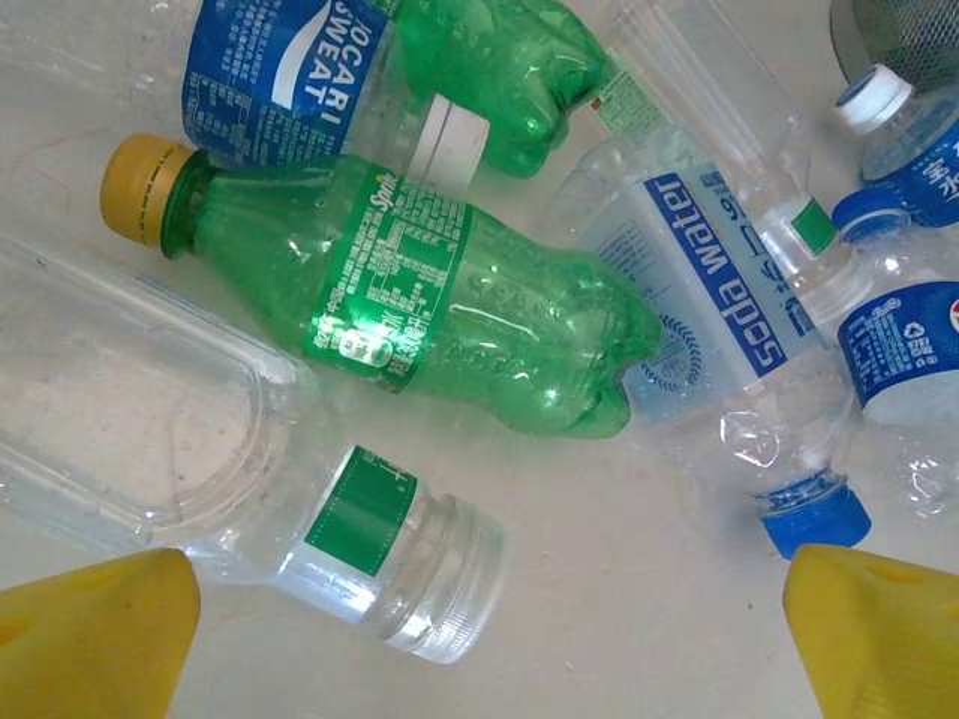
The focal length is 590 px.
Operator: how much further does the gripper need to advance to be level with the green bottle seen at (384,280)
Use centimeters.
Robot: The along-axis distance from the fingertips to the green bottle seen at (384,280) works out to 7.5cm.
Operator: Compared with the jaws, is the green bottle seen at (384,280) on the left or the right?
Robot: Relative to my fingers, the green bottle seen at (384,280) is on my left.
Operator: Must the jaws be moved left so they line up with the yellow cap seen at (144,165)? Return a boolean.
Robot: true
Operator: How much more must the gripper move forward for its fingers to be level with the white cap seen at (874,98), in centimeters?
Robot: Only counting the approach direction, the white cap seen at (874,98) is forward of the fingertip plane by 26.9cm.
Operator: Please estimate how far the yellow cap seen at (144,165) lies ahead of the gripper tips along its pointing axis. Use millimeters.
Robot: Along the tool axis, the yellow cap seen at (144,165) sits beyond the tool tip by 89mm.
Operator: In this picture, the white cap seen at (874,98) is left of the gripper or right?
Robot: Relative to my fingers, the white cap seen at (874,98) is on my right.
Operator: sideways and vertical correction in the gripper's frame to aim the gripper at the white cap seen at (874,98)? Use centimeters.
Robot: The in-plane displacement from the gripper axis to the white cap seen at (874,98) amounts to 20.5cm to the right and 6.3cm up.
